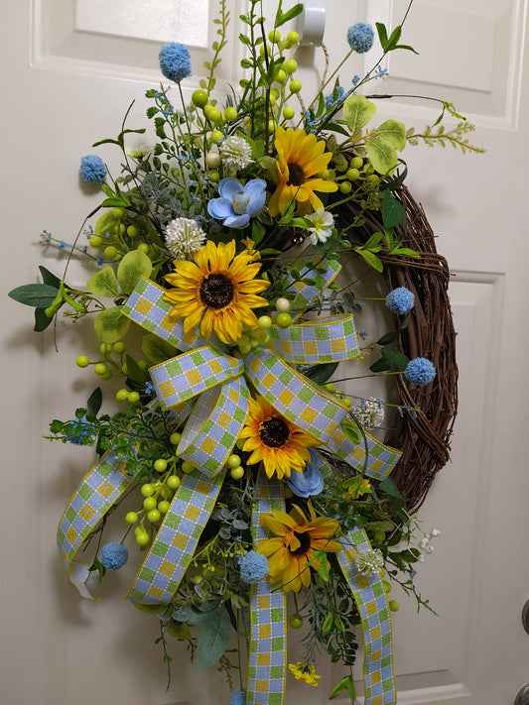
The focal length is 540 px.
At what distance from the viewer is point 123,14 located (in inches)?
31.2

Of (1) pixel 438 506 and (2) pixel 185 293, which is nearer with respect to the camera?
(2) pixel 185 293

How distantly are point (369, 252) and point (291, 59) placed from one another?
0.96 feet

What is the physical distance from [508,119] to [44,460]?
38.7 inches

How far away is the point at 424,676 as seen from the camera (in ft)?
3.30

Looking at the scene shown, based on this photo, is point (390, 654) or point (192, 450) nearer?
point (192, 450)

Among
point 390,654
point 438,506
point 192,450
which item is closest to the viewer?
point 192,450

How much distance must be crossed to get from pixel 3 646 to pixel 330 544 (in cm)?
52

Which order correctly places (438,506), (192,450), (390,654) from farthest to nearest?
(438,506) → (390,654) → (192,450)

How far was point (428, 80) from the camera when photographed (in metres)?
0.91

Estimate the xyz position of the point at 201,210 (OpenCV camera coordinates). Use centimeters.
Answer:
(-8, -19, 73)

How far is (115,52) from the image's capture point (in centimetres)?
80

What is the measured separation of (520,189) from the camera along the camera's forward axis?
0.98 m

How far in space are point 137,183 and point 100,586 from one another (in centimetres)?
61

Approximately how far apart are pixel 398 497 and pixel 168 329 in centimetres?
41

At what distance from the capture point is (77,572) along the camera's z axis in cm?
77

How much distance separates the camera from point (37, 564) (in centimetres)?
82

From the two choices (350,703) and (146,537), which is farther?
(350,703)

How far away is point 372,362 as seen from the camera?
91 centimetres

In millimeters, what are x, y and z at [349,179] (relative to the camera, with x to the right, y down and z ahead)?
(122, -246, 770)

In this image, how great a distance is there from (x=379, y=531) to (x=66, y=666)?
0.53 m

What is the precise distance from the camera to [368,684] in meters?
0.81

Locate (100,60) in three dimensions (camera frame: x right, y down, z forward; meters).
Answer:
(-0.24, -0.43, 0.80)
